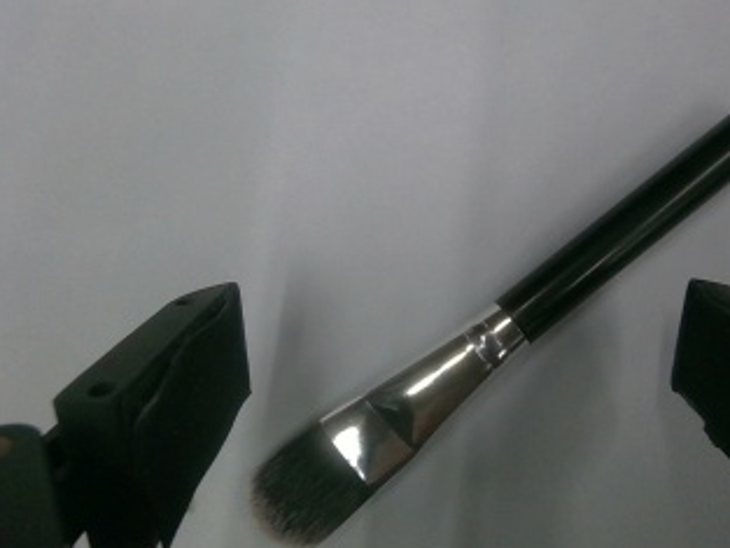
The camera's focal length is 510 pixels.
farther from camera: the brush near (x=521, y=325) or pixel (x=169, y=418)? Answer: I think the brush near (x=521, y=325).
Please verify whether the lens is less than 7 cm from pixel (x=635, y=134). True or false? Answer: false
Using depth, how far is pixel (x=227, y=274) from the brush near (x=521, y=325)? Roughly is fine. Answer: About 7 cm.
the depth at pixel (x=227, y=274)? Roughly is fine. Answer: The depth is 12 cm.
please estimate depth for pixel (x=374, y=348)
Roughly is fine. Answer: 12 cm, roughly.
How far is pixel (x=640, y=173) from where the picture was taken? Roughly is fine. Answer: Roughly 11 cm.
